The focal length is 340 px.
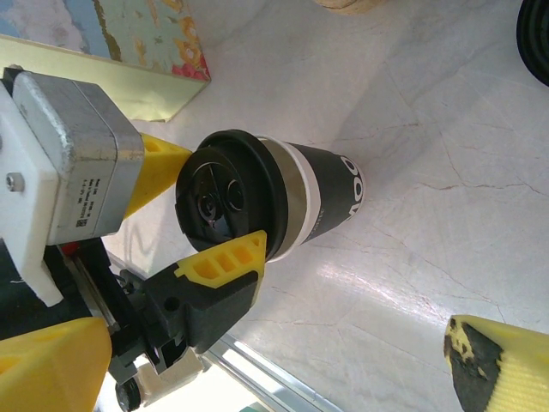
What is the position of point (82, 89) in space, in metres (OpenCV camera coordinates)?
(-0.063, -0.039, 0.112)

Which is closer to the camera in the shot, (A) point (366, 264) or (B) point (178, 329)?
(B) point (178, 329)

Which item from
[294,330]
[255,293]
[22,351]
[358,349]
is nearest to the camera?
[22,351]

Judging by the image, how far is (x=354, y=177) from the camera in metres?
0.27

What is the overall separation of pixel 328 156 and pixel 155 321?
0.17 metres

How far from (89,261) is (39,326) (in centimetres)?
3.1

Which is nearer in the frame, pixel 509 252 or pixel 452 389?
pixel 509 252

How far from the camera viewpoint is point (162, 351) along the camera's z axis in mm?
150

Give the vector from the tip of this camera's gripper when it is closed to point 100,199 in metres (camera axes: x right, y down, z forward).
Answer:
(-0.062, -0.038, 0.026)

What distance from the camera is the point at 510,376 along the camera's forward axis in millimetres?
68

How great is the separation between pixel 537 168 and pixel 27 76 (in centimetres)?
27.0

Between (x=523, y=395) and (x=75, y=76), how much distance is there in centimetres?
38.1

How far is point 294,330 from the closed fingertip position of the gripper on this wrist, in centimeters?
28.8

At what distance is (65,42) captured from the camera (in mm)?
287

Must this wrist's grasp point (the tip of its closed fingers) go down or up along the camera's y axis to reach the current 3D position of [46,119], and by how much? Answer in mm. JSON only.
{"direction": "up", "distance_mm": 59}

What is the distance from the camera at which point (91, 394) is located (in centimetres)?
8.6

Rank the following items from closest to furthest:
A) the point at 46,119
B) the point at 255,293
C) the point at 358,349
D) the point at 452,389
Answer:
the point at 46,119, the point at 255,293, the point at 452,389, the point at 358,349

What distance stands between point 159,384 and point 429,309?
349mm

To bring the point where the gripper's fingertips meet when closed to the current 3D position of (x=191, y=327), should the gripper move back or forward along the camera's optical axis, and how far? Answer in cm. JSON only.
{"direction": "forward", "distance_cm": 5.7}

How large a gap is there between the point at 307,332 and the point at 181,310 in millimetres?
246

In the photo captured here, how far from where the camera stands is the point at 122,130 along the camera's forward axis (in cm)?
11.0

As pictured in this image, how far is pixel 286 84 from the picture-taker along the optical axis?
0.34 metres

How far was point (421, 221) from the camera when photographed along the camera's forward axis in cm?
26.5

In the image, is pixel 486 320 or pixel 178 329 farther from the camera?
pixel 178 329

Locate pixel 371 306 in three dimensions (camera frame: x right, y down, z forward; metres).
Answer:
(0.091, 0.089, 0.300)

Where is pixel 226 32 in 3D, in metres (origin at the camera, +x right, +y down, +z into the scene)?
(-0.050, -0.199, 0.381)

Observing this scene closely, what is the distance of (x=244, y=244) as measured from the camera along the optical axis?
17.3cm
